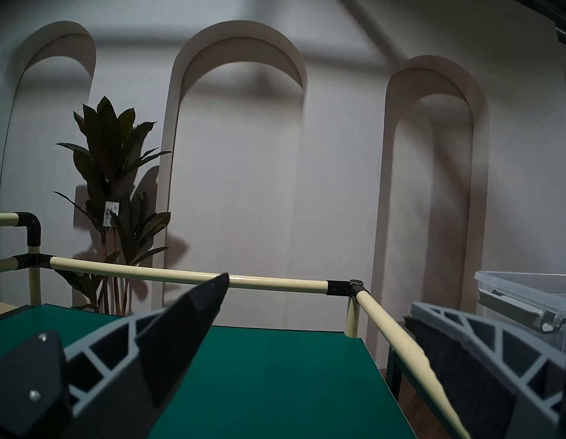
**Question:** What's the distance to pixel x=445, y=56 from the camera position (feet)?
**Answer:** 6.0

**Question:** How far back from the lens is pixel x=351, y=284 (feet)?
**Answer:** 2.0

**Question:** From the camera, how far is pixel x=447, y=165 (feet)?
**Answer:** 6.7

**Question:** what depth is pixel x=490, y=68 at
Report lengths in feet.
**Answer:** 6.1

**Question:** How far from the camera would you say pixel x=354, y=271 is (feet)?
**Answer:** 5.9

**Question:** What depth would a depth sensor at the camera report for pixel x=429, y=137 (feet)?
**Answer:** 6.7

